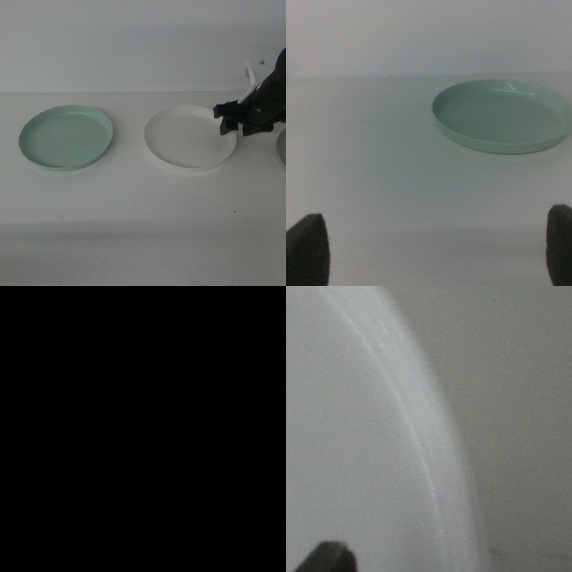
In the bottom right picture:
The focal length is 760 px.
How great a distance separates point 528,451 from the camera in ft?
0.445

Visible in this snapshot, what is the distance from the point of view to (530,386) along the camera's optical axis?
0.447 feet

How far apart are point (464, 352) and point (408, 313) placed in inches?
0.52

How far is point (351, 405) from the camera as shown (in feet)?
0.475

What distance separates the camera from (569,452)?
0.439 feet

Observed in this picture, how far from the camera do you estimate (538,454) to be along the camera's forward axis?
0.135 meters

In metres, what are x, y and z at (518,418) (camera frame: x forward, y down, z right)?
(0.137, -0.002, 0.016)

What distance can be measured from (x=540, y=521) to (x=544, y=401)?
0.069ft

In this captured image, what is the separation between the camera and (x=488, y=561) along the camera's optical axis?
13.7 centimetres

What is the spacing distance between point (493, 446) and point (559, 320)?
0.083 feet

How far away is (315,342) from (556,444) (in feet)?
0.163

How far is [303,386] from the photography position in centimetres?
14.8

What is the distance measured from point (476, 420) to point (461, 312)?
20 mm

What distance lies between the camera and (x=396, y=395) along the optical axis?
5.65 inches

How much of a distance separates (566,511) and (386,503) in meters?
0.033

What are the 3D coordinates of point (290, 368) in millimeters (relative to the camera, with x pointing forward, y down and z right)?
(148, -12, -27)

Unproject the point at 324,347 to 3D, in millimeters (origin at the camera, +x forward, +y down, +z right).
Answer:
(147, -16, -20)

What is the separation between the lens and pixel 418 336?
0.142 metres
